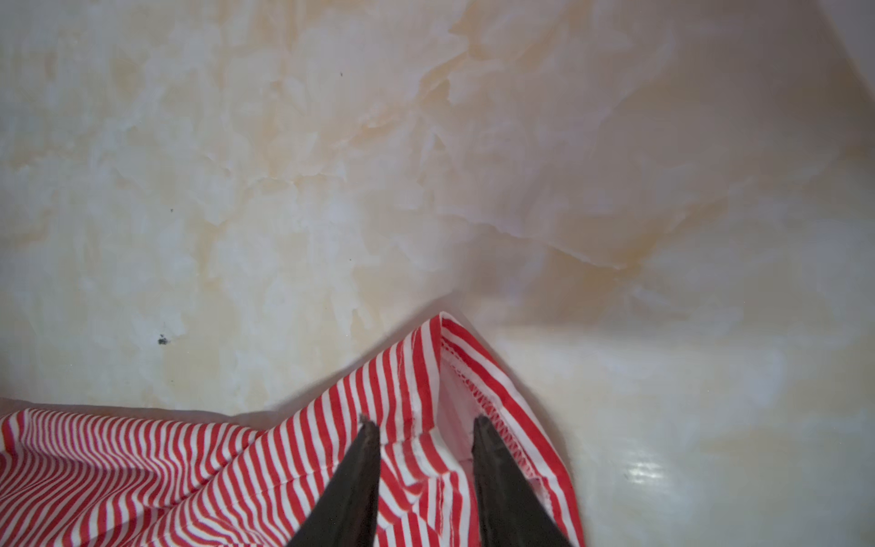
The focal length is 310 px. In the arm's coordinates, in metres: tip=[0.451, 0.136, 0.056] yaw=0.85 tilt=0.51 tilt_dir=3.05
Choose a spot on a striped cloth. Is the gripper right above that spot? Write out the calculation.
Striped cloth: at (105, 481)
Where the gripper would land: (459, 384)
Gap right in the picture ≈ -0.259 m
Gap up in the picture ≈ -0.104 m
Picture right, in the arm's axes = (cos(yaw), sin(yaw)) = (cos(0.85), sin(0.85)) = (0.660, 0.751)
Picture up, in the arm's axes = (-sin(yaw), cos(yaw)) = (-0.751, 0.660)
Move = gap right * picture right + gap up * picture up = -0.259 * (0.660, 0.751) + (-0.104) * (-0.751, 0.660) = (-0.093, -0.263) m
New position = tip + move = (0.451, 0.136) + (-0.093, -0.263) = (0.358, -0.127) m
Distance to move = sqrt((-0.093)^2 + (-0.263)^2) = 0.279 m
Lined up (within 0.02 m)? 0.279 >= 0.02, so no
